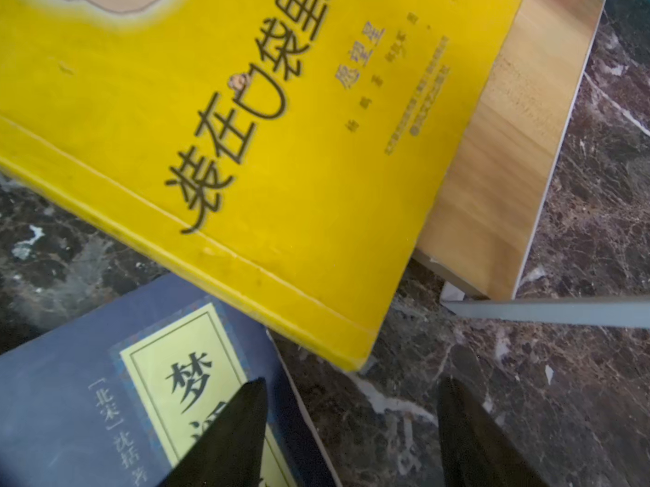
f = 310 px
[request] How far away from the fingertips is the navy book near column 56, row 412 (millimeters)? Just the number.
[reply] 87
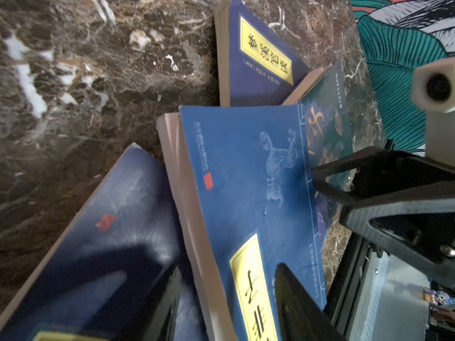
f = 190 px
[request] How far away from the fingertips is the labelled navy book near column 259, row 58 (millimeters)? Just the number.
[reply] 181
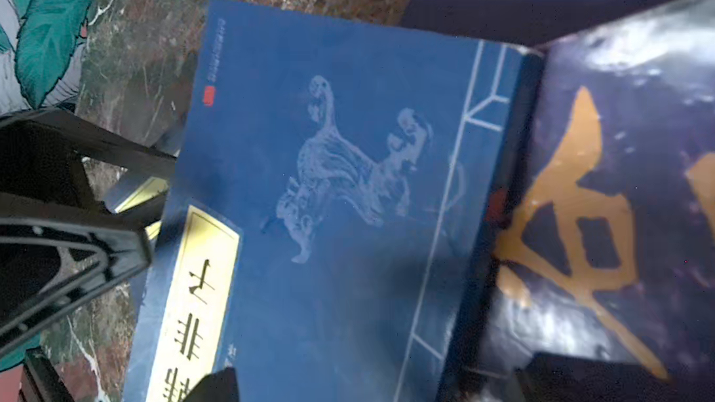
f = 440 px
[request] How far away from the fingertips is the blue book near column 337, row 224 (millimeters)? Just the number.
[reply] 42
